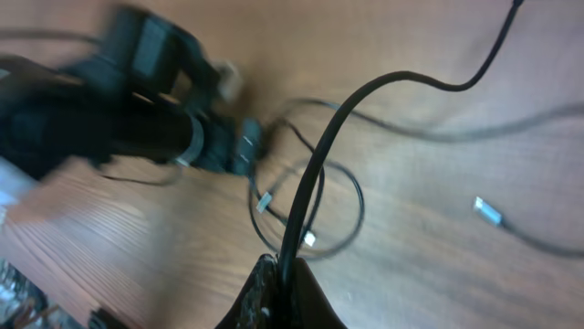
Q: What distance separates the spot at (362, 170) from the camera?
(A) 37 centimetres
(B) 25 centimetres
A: A
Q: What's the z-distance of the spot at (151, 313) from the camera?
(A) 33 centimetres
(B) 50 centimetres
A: B
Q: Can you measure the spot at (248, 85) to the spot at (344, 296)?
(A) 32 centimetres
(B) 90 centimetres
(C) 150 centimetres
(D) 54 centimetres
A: A
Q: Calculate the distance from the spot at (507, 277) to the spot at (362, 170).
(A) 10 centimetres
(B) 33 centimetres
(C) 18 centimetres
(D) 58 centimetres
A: C
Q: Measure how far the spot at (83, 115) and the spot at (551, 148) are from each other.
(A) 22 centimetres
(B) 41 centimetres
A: B
